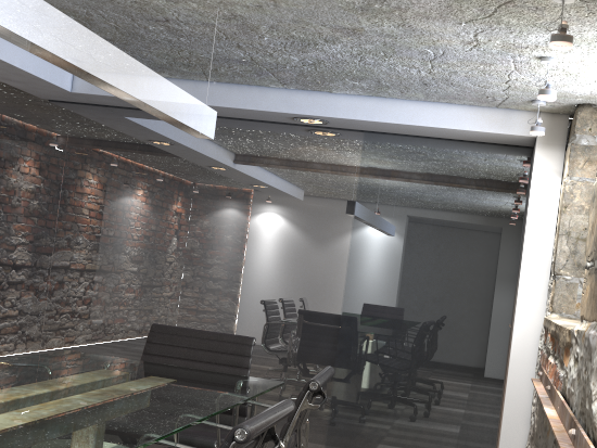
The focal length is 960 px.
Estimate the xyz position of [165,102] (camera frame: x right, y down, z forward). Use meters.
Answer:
(-0.45, -0.41, 3.31)

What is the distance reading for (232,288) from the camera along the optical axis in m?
5.86

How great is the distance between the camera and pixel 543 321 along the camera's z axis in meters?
5.08

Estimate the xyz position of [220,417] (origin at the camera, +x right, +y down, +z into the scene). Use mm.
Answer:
(-331, 825, 4093)

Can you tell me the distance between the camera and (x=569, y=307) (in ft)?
15.6

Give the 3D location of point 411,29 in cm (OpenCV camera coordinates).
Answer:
(45, -77, 383)

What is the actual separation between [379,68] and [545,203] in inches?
48.6

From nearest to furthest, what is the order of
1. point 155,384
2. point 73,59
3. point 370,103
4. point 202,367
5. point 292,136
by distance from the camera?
point 73,59 < point 155,384 < point 202,367 < point 370,103 < point 292,136

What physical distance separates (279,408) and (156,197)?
3.91 metres

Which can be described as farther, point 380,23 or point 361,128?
point 361,128

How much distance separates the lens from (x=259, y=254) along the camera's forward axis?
5840 mm

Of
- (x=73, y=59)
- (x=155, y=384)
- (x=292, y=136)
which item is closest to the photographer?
(x=73, y=59)

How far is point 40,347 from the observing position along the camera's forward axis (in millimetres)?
6087

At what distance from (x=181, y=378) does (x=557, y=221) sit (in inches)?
98.2

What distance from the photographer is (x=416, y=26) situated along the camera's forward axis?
3.77 meters

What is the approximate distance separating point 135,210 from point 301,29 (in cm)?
233

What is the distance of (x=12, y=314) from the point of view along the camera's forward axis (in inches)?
242

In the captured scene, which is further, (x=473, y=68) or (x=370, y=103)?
(x=370, y=103)

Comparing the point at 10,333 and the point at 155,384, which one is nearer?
the point at 155,384

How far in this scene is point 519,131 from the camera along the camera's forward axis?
518cm

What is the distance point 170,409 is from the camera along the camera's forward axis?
2.78 meters

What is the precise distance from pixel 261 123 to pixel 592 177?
6.77 feet

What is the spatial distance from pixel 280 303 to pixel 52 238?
5.02 ft
